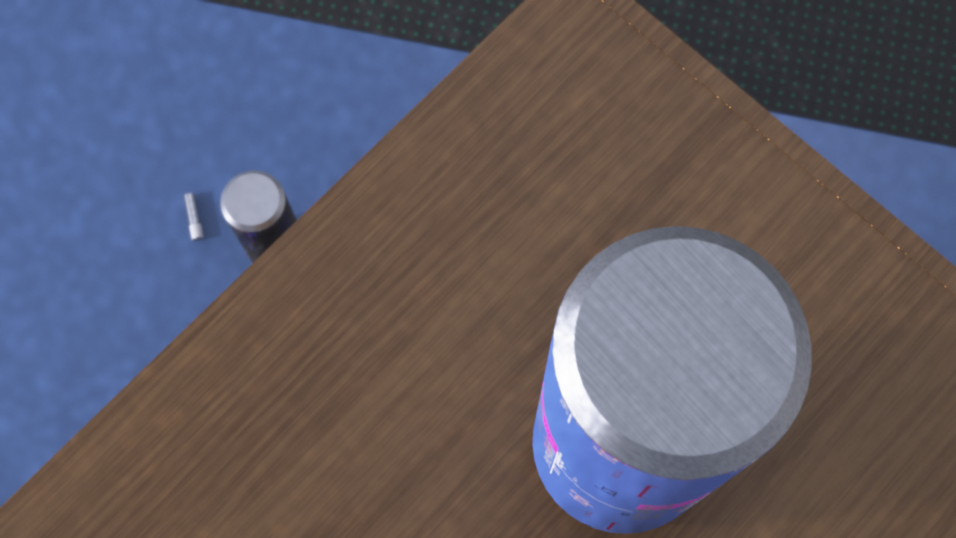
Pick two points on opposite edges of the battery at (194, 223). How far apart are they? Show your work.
Physical size ≈ 4.5 cm
Endpoints: (188, 194), (198, 240)
Size in pixels = √((198 − 188)² + (240 − 194)²) = 47 px
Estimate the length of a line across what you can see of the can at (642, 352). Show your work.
Physical size ≈ 5.2 cm
Endpoints: (582, 268), (732, 477)
Size in pixels = √((732 − 582)² + (477 − 268)²) = 257 px
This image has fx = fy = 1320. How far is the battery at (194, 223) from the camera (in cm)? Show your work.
Distance from the camera = focal length × physical size / size in pixels = 1320 × 4.5 / 47 = 126.4 cm
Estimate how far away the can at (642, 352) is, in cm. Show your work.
Distance from the camera = focal length × physical size / size in pixels = 1320 × 5.2 / 257 = 26.7 cm
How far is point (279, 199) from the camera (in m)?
1.083
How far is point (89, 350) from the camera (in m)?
1.186
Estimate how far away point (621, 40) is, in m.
0.433
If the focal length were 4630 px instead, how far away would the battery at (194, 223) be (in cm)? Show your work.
Distance from the camera = focal length × physical size / size in pixels = 4630 × 4.5 / 47 = 443.3 cm
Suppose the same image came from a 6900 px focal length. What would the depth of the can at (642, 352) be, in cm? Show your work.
Distance from the camera = focal length × physical size / size in pixels = 6900 × 5.2 / 257 = 139.6 cm
